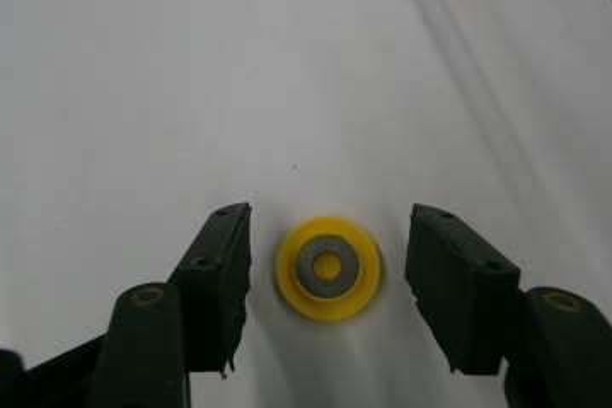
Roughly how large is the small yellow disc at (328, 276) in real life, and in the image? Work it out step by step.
Real size ≈ 3.0 cm
Endpoints: (328, 217), (328, 320)
Size in the image = 320 − 217 = 103 px
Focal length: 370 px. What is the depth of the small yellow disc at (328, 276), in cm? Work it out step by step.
Distance = focal length × real size ÷ size in the image = 370 × 3.0 ÷ 103 = 10.8 cm
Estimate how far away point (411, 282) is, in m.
0.105
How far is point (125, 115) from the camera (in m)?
0.132
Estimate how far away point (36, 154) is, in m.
0.131
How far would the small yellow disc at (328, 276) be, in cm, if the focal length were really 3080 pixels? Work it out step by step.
Distance = focal length × real size ÷ size in the image = 3080 × 3.0 ÷ 103 = 89.7 cm
